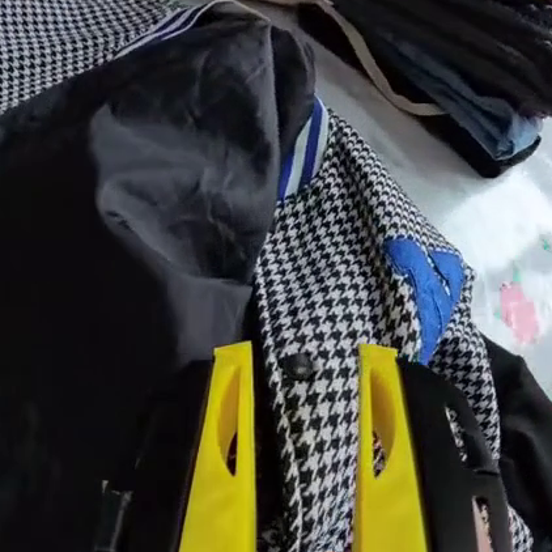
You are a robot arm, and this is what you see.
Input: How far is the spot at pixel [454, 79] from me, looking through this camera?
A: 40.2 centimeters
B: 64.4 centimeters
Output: A
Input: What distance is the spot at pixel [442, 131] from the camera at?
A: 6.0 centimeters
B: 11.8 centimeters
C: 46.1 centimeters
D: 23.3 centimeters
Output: C
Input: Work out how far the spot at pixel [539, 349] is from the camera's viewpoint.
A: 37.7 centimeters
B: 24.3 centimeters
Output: A
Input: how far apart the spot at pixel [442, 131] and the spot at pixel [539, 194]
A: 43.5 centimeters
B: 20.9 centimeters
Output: B
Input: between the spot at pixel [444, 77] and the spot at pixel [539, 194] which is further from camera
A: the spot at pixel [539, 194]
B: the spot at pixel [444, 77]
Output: A
